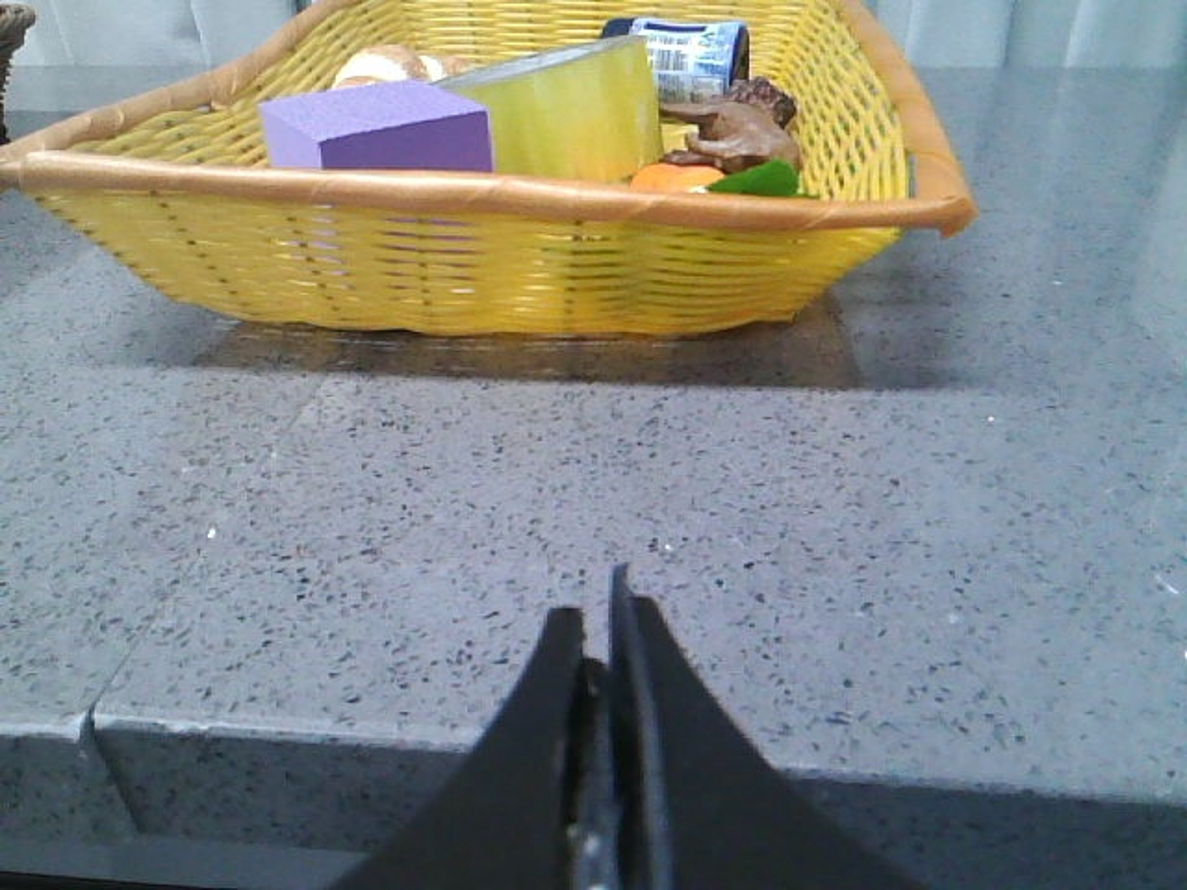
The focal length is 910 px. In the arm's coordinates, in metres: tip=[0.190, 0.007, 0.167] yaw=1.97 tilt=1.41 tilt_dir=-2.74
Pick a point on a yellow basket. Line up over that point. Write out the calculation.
Yellow basket: at (162, 175)
Spot straight below the gripper: below the image
Error right in the image ~ -0.123 m
Error up in the image ~ 0.179 m
Image right, in the arm's axes = (cos(yaw), sin(yaw)) = (cos(1.97), sin(1.97)) = (-0.389, 0.921)
Image up, in the arm's axes = (-sin(yaw), cos(yaw)) = (-0.921, -0.389)
Move = error right * image right + error up * image up = -0.123 * (-0.389, 0.921) + 0.179 * (-0.921, -0.389) = (-0.117, -0.183) m
Goal = tip + move = (0.190, 0.007) + (-0.117, -0.183) = (0.073, -0.176) m
Distance to move = sqrt((-0.117)**2 + (-0.183)**2) = 0.217 m
Already lined up (within 0.02 m)? 0.217 >= 0.02, so no
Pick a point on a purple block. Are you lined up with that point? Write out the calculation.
Purple block: at (410, 125)
Spot straight below the gripper: below the image
Error right in the image ~ -0.060 m
Error up in the image ~ 0.222 m
Image right, in the arm's axes = (cos(yaw), sin(yaw)) = (cos(1.97), sin(1.97)) = (-0.389, 0.921)
Image up, in the arm's axes = (-sin(yaw), cos(yaw)) = (-0.921, -0.389)
Move = error right * image right + error up * image up = -0.060 * (-0.389, 0.921) + 0.222 * (-0.921, -0.389) = (-0.181, -0.142) m
Goal = tip + move = (0.190, 0.007) + (-0.181, -0.142) = (0.009, -0.135) m
Distance to move = sqrt((-0.181)**2 + (-0.142)**2) = 0.230 m
Lined up (within 0.02 m)? 0.230 >= 0.02, so no
